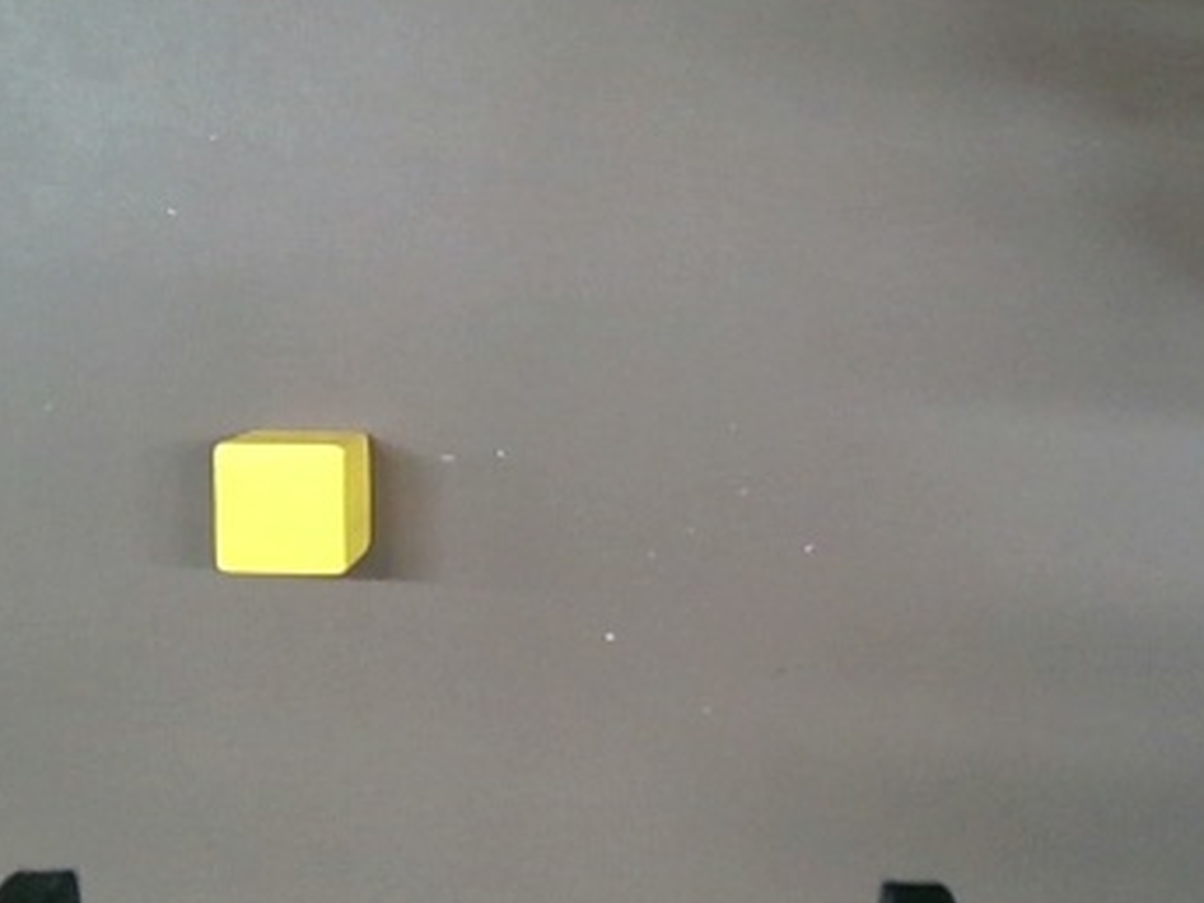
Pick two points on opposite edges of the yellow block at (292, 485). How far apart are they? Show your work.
Actual span ≈ 5.3 cm
Edges: (292, 432), (292, 572)
Apparent span = 572 - 432 = 140 px
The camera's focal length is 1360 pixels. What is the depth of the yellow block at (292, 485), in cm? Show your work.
Depth = focal length * actual span / apparent span = 1360 * 5.3 / 140 = 51.5 cm
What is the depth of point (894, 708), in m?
0.56
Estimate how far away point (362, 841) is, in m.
0.57
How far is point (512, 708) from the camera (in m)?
0.56
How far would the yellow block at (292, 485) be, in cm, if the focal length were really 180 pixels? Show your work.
Depth = focal length * actual span / apparent span = 180 * 5.3 / 140 = 6.8 cm
